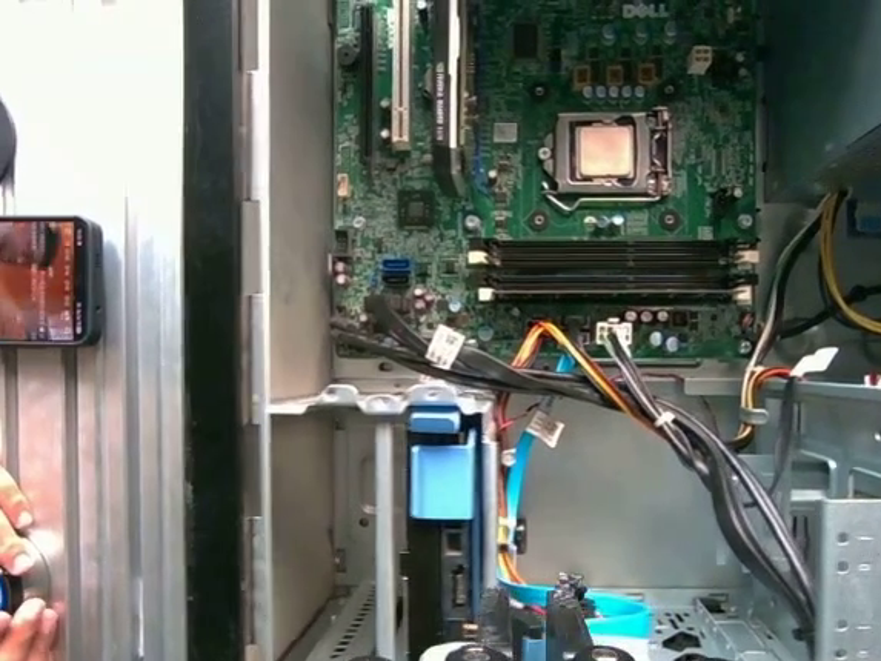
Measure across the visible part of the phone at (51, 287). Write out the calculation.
Physical size ≈ 7.7 cm
Edge pixels: (51, 217), (51, 345)
Apparent size = 345 - 217 = 128 px
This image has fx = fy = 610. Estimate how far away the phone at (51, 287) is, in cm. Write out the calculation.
Depth = focal length * physical size / apparent size = 610 * 7.7 / 128 = 36.7 cm
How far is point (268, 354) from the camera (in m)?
0.21
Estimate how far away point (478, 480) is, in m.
0.23
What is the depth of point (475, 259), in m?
0.34
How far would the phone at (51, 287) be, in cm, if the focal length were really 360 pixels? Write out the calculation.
Depth = focal length * physical size / apparent size = 360 * 7.7 / 128 = 21.7 cm
